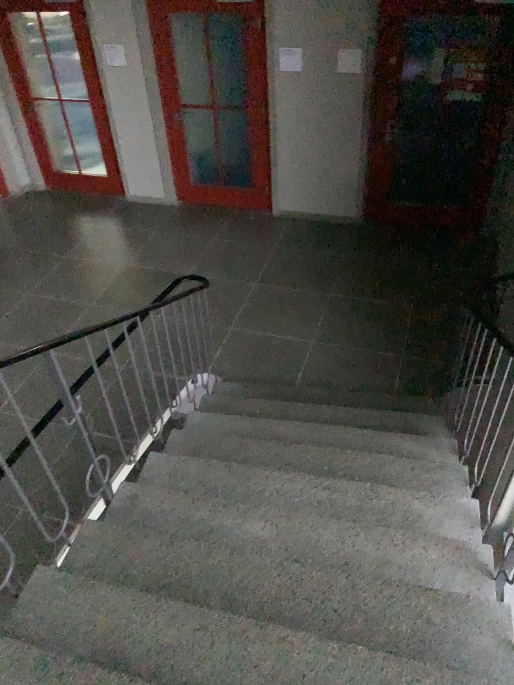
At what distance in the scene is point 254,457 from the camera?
3.04 m

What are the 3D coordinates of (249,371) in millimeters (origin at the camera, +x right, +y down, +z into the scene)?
(-53, 283, 4371)

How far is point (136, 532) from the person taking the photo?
229cm

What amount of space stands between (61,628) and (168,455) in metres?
1.28

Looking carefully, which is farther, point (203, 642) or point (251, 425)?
point (251, 425)

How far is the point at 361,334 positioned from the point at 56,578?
3357mm

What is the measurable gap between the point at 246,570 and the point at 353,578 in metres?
0.40

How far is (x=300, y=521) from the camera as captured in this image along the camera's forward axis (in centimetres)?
245

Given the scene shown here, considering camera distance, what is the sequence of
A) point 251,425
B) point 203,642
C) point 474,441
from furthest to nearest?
1. point 251,425
2. point 474,441
3. point 203,642

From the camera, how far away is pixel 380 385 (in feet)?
13.9

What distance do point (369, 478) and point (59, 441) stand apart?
1.65 meters

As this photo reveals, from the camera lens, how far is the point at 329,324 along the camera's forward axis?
16.3 ft

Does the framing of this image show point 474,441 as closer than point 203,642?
No

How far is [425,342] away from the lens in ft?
15.3

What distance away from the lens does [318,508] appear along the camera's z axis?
2564mm

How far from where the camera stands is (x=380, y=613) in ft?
6.36

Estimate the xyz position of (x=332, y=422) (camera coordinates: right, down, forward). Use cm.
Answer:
(48, 55, 358)

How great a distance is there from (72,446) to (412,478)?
1750 mm

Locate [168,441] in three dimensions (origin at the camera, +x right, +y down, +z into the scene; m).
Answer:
(-0.49, 0.60, 3.18)

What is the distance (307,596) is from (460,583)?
58 centimetres

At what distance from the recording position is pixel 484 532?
2.42 meters

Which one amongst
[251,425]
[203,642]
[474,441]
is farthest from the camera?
[251,425]
